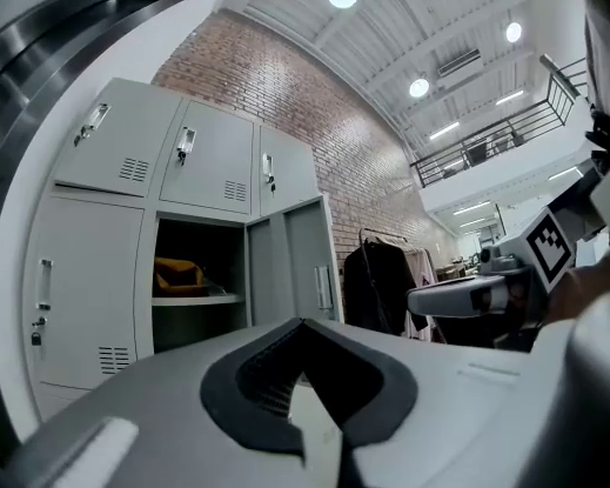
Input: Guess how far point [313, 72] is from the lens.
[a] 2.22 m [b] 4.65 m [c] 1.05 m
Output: [a]
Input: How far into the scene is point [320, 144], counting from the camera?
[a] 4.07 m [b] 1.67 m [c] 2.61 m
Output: [b]
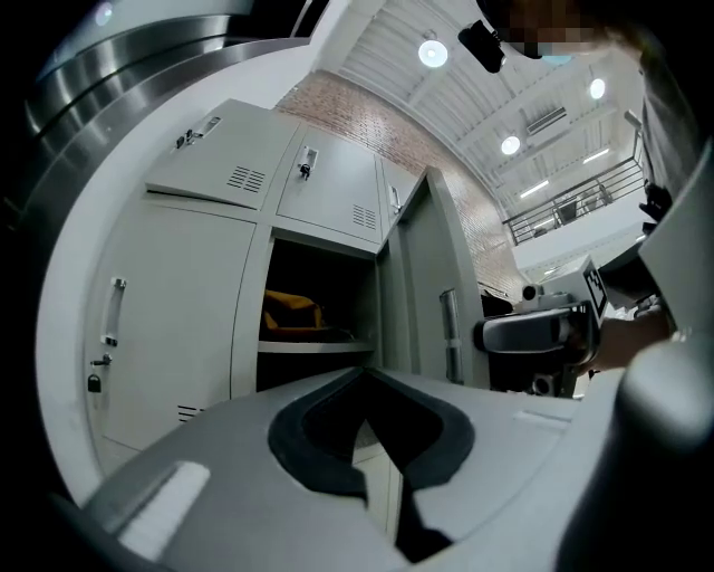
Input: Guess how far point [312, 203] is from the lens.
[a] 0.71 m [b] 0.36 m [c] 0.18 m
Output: [b]
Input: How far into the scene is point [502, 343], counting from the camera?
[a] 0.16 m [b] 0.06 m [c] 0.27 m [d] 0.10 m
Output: [d]
